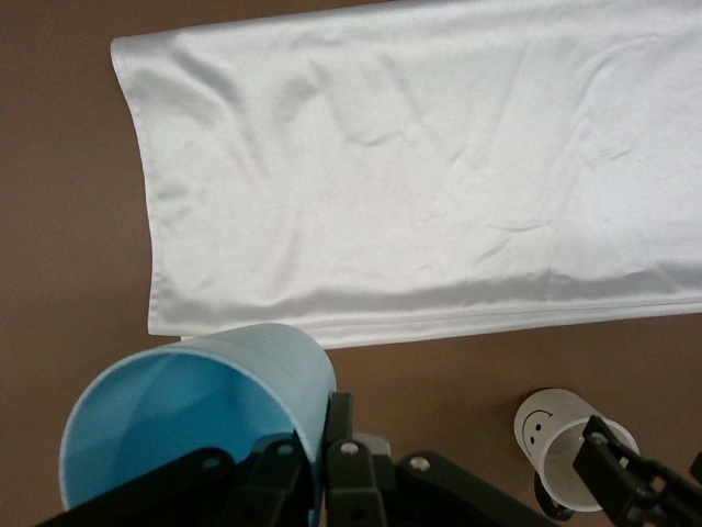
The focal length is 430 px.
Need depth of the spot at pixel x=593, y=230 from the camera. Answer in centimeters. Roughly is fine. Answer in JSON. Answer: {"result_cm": 45}
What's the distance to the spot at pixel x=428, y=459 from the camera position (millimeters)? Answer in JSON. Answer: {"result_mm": 111}
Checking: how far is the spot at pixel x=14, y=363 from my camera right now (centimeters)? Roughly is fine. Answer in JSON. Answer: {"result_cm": 49}
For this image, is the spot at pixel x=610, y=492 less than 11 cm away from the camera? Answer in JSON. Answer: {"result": false}
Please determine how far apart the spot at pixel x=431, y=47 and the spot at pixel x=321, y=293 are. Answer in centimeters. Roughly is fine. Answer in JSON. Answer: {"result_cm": 28}
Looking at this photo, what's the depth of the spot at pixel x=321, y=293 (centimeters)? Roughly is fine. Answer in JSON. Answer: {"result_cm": 46}
